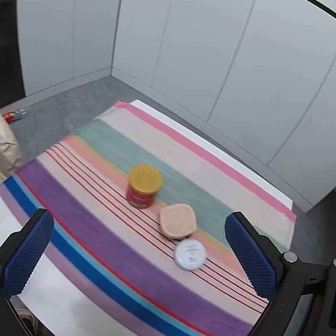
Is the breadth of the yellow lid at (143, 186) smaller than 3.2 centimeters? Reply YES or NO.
NO
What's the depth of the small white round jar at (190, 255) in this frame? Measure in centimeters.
~30.1 centimeters
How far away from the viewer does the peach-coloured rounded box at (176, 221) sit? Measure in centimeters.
~32.6 centimeters
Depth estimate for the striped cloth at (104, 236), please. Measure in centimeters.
~32.0 centimeters
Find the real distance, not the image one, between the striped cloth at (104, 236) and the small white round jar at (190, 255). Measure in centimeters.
~14.6 centimeters
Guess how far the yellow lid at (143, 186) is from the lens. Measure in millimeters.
~328 millimeters
